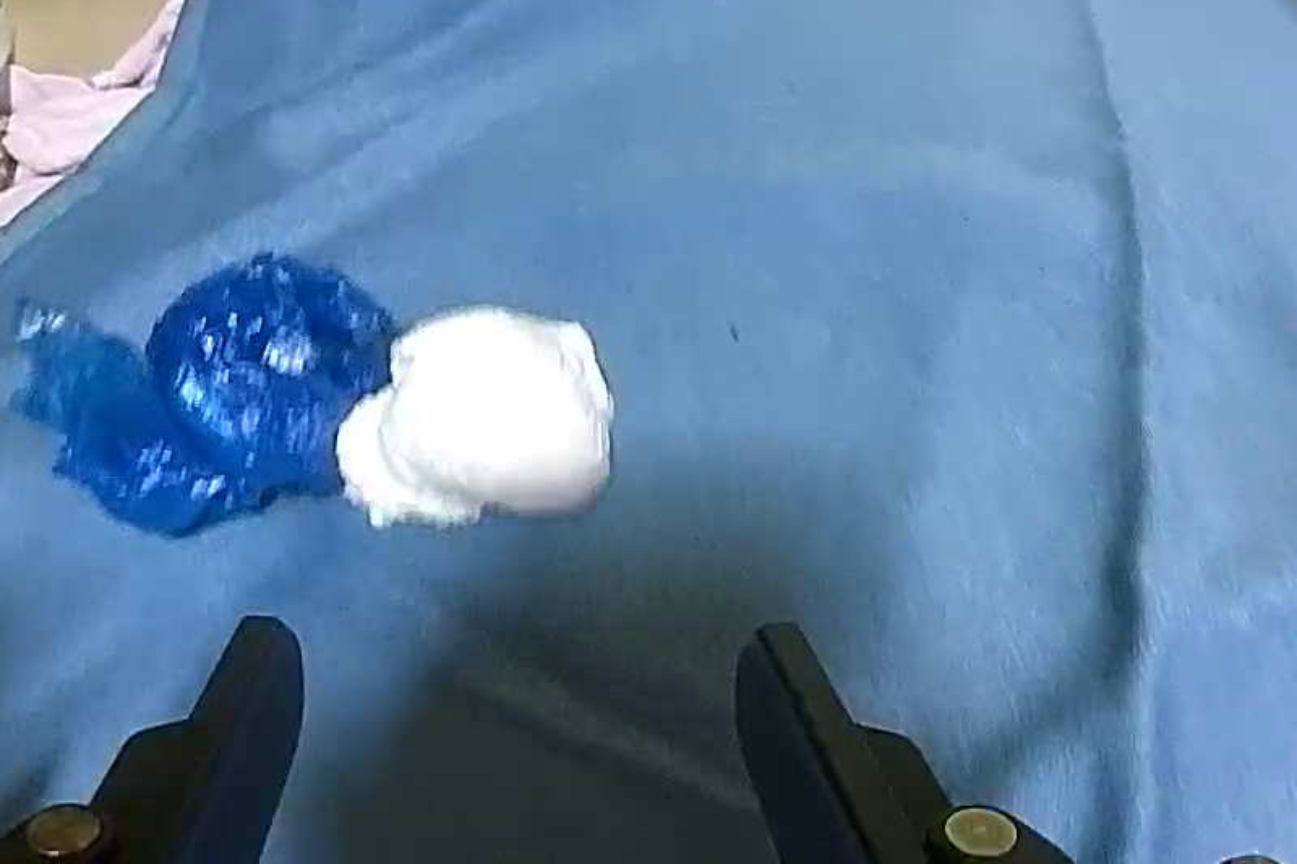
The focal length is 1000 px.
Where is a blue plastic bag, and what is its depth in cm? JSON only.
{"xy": [182, 433], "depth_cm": 25.5}
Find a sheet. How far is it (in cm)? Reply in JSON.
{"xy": [1074, 316], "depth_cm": 23.2}
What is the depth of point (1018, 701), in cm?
16.3
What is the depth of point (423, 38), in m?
0.486
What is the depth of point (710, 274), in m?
0.292
